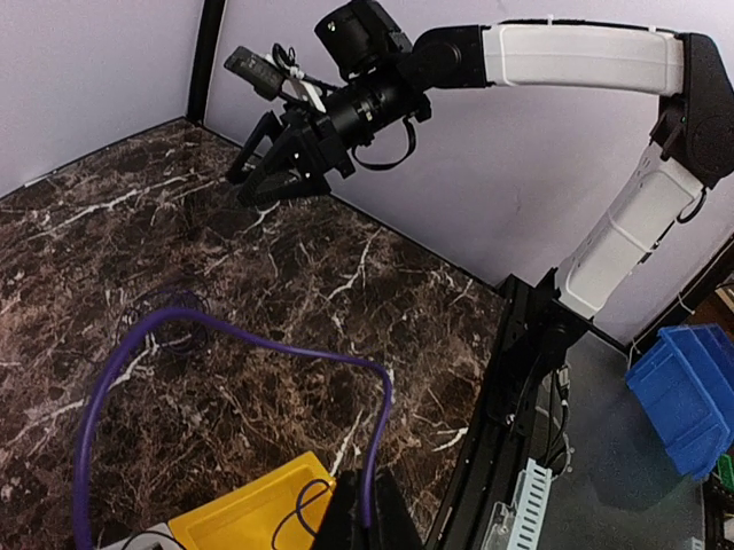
For this image, determine the depth of the spot at pixel (149, 526). Roughly is fine. Write numbers in words.
two hundred forty-six millimetres
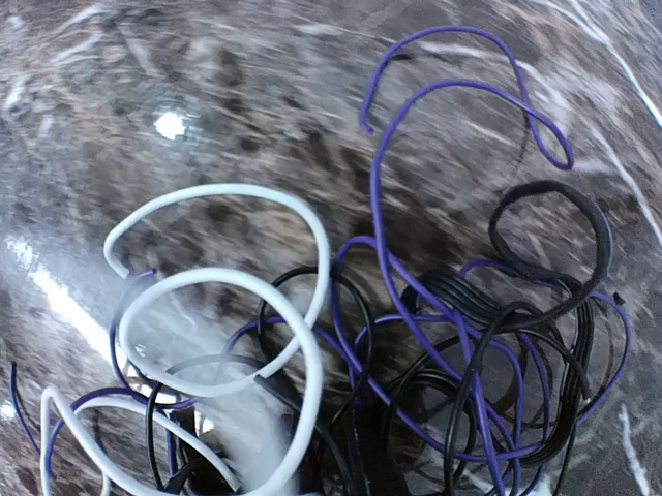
For this image, determine the depth of the spot at pixel (592, 470). Roughly is fine. Write numbers in words.
ninety-six millimetres
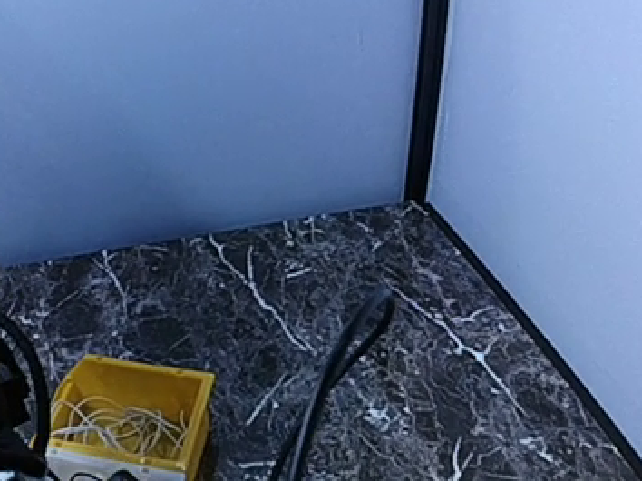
For this image, determine the depth of the spot at pixel (554, 278). Roughly is fine. Write numbers in words.
seven hundred sixty-nine millimetres
